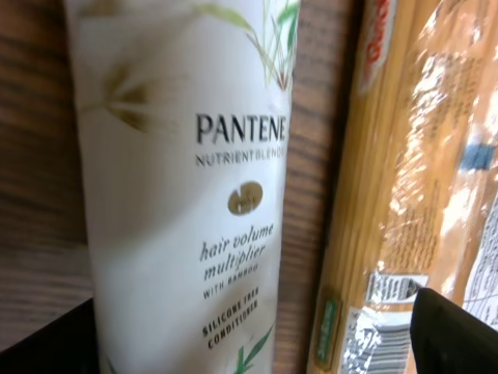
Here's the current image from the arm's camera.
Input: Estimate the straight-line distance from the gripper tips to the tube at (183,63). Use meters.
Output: About 0.068 meters.
